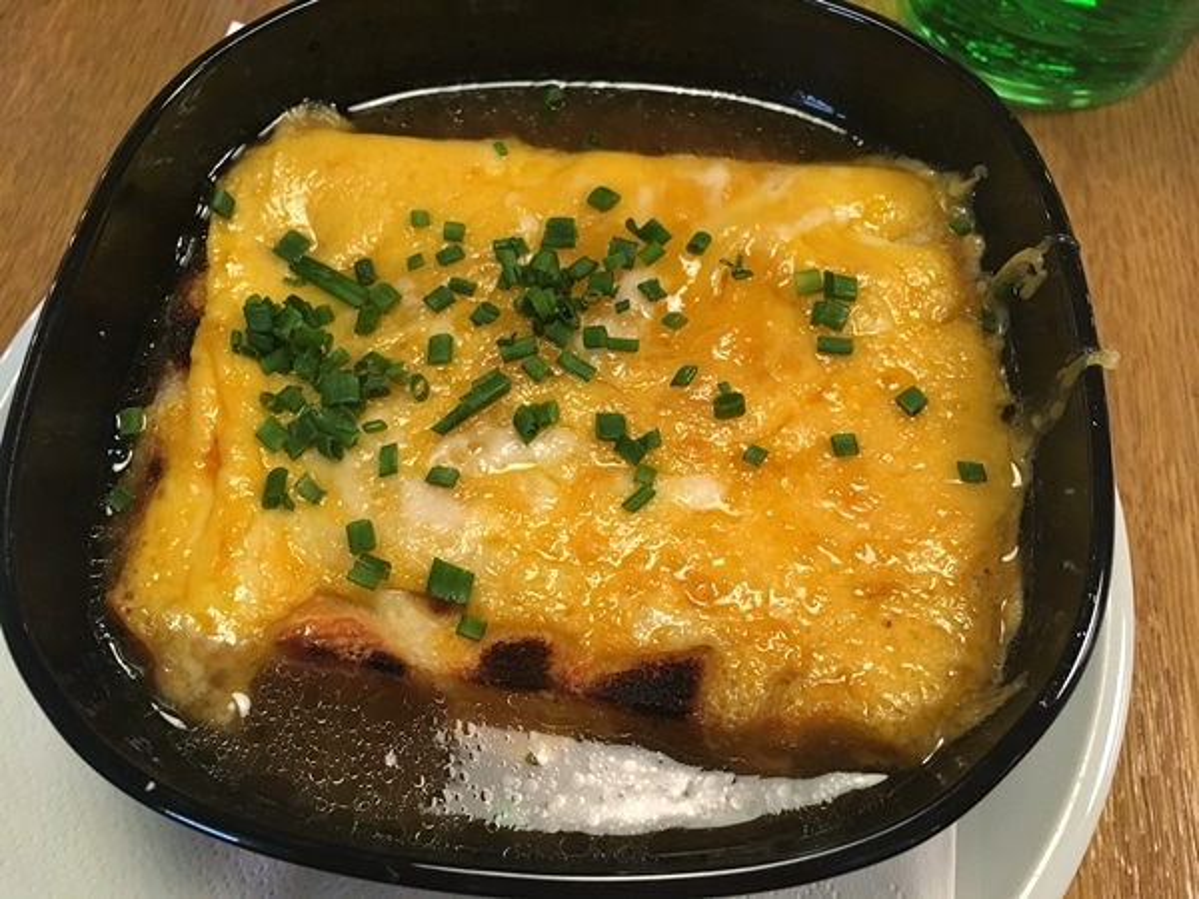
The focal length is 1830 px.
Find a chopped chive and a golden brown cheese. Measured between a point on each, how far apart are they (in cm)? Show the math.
Chopped chive: at (474, 400), depth ≈ 26.5 cm
Golden brown cheese: at (550, 516), depth ≈ 25.7 cm
Difference across the image ≈ 2.0 cm
Depth difference = 26.5 − 25.7 = 0.8 cm
Total distance = √(difference across the image² + depth difference²) = √(2.0² + 0.8²) = 2.2 cm
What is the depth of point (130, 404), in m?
0.280
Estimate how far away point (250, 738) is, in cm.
25.7
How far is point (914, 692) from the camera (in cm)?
24.8
